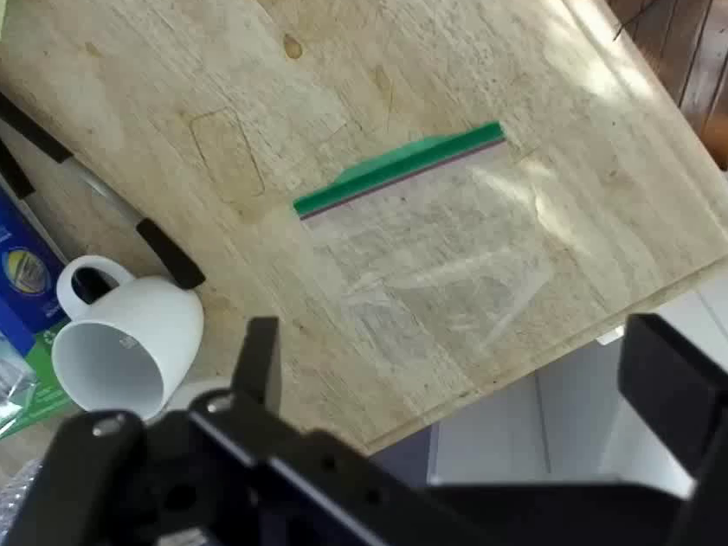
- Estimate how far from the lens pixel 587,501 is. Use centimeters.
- 9.4cm
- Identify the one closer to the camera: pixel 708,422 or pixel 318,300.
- Pixel 708,422
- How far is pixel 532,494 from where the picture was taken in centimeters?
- 9.5cm
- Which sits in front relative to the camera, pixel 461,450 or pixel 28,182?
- Pixel 28,182
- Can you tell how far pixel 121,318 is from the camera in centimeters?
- 45.6cm
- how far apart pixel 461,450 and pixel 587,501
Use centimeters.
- 92.3cm
